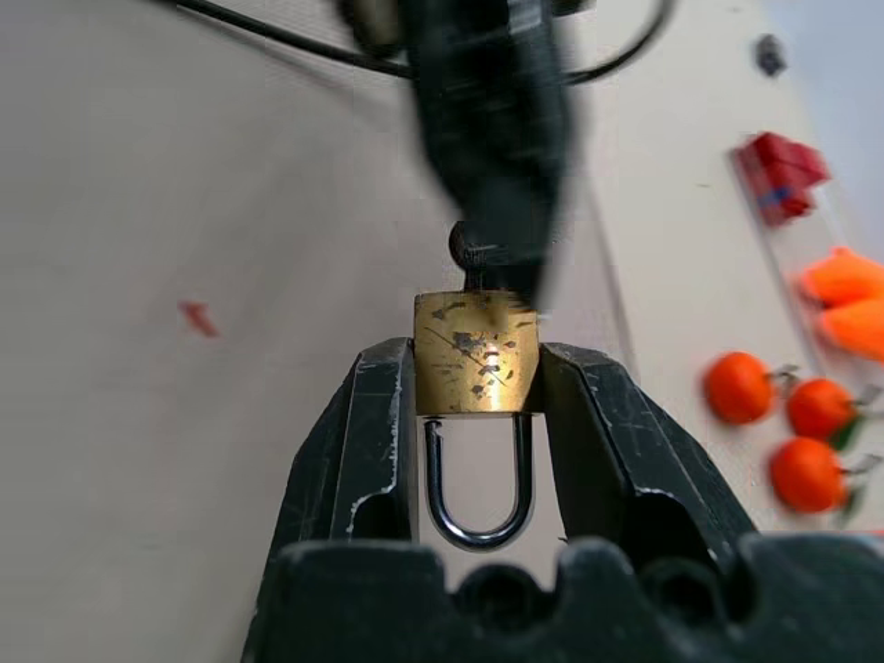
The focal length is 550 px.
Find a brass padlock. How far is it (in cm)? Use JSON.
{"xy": [475, 352], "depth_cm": 9.7}
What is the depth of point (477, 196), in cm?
10.4
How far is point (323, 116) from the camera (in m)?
0.248
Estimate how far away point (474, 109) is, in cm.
10.1
